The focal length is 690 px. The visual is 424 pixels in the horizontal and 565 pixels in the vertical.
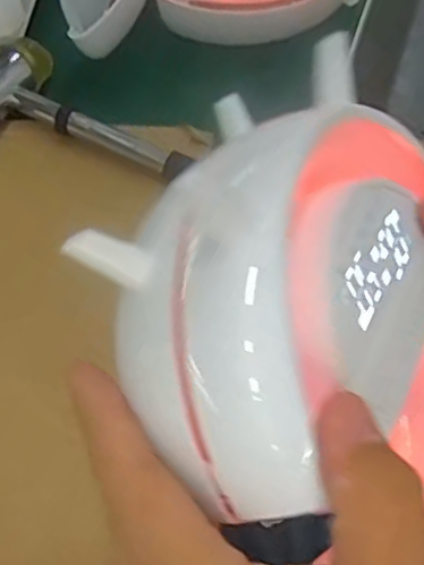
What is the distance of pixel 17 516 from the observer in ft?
0.94

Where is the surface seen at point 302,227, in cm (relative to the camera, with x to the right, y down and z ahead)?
(2.3, -1.3, 18.1)

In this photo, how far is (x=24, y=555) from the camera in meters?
0.28

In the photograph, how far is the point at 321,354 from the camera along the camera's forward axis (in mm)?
173

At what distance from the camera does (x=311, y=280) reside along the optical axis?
0.586 feet

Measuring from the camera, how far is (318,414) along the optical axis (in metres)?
0.16

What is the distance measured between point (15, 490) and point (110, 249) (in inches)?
6.25

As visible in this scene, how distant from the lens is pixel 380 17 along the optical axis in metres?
1.48

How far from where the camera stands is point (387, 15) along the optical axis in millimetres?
1483

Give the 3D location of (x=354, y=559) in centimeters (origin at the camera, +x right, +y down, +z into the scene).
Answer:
(3.2, 6.4, 15.0)

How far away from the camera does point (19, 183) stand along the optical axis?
0.39 metres

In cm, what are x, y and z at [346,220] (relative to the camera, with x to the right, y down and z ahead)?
(3.8, -1.6, 20.4)

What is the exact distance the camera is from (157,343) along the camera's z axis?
18.5 cm
